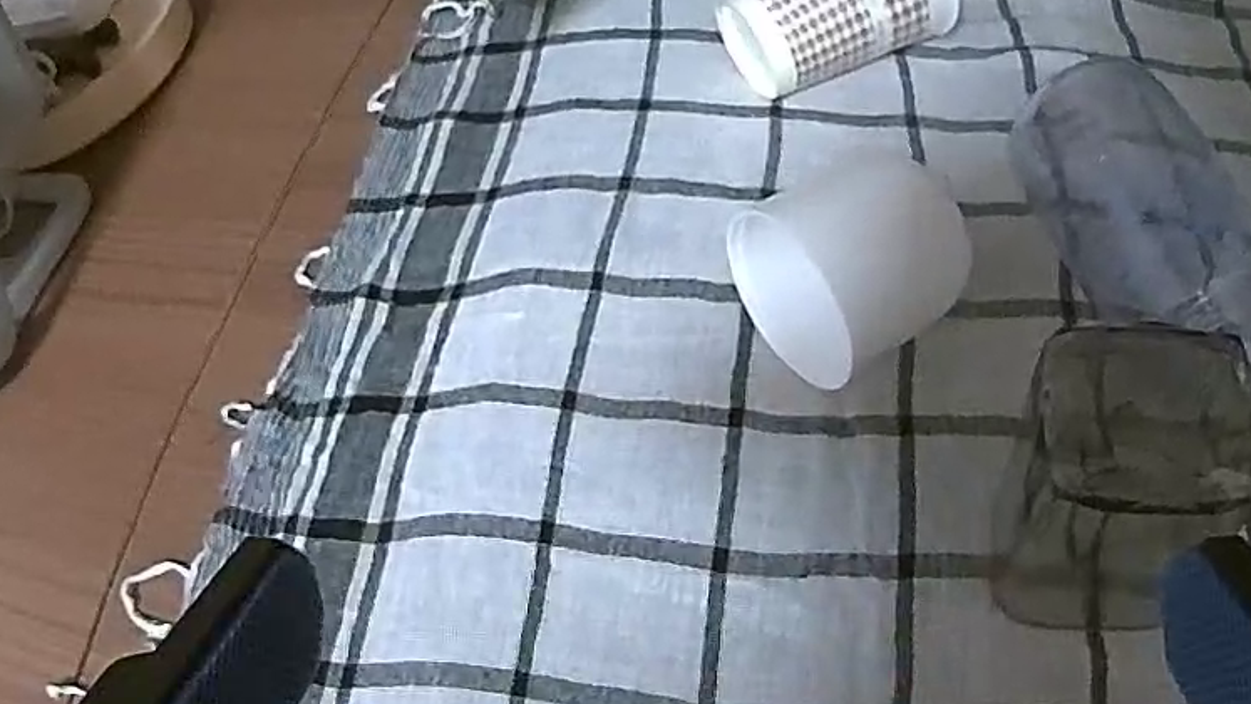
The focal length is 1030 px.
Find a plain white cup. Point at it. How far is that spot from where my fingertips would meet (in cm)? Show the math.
Where the fingertips would meet: pixel (738, 522), depth ~ 13.1 cm
Plain white cup: pixel (851, 260), depth ~ 32.5 cm
Forward = object depth - fingertip depth = 32.5 - 13.1 = 19.4 cm
Right of the fingertips ~ 3.5 cm
Down from the fingertips ~ -3.3 cm
Straight-line distance = sqrt(forward**2 + right**2 + down**2) = sqrt(19.4**2 + 3.5**2 + (-3.3)**2) = 20.0 cm
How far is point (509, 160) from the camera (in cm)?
45.5
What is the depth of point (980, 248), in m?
0.402
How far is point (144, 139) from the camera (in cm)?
50.7
